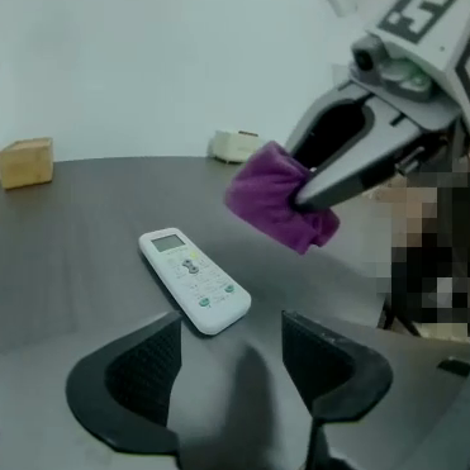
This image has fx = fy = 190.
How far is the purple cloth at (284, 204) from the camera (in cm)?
14.2
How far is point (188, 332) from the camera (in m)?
0.130
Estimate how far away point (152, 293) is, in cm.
15.6
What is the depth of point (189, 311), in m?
0.134
